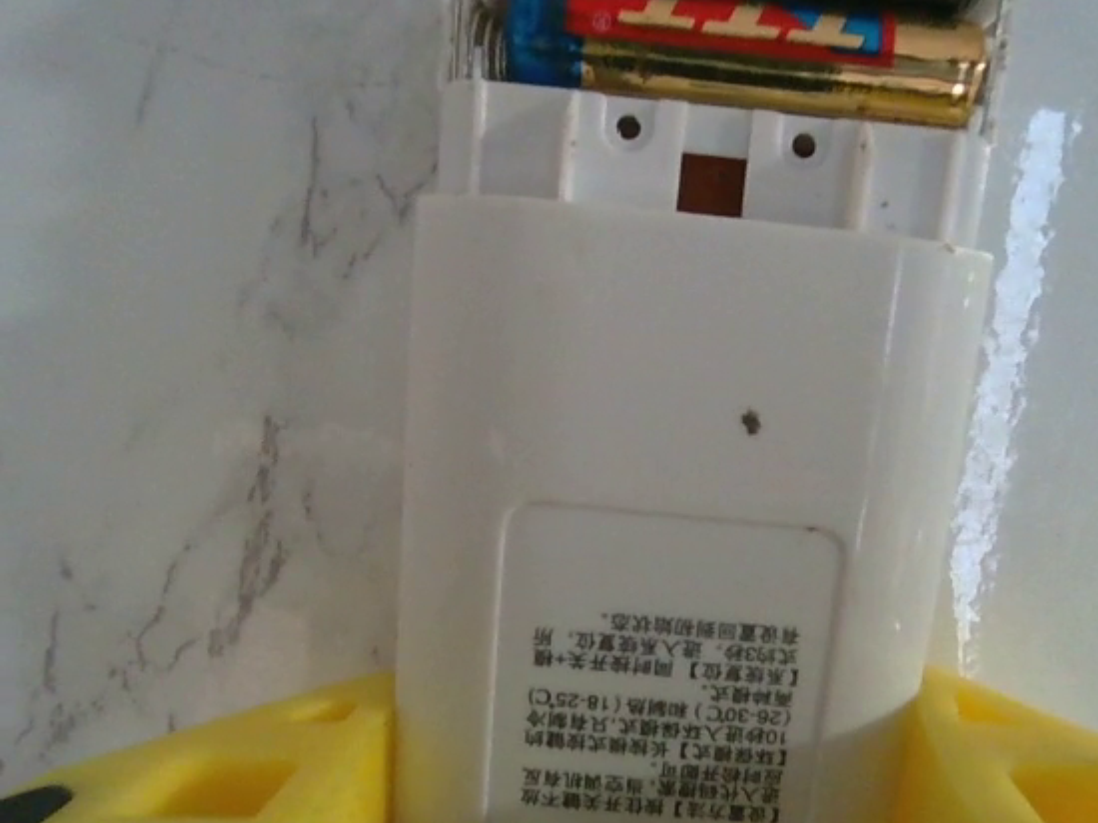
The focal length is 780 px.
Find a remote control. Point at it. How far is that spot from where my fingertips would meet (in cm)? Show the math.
Where the fingertips would meet: pixel (644, 718), depth ≈ 9.5 cm
Remote control: pixel (679, 398), depth ≈ 6.3 cm
Forward = object depth - fingertip depth = 6.3 - 9.5 = -3.2 cm
Right of the fingertips ≈ 0.3 cm
Down from the fingertips ≈ -3.6 cm
Total distance = √(forward² + right² + down²) = √((-3.2)² + 0.3² + (-3.6)²) = 4.8 cm
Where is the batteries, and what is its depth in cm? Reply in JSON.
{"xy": [779, 58], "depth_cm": 6.4}
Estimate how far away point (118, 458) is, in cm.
8.8
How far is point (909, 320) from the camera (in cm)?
6.2
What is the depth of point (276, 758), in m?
0.070
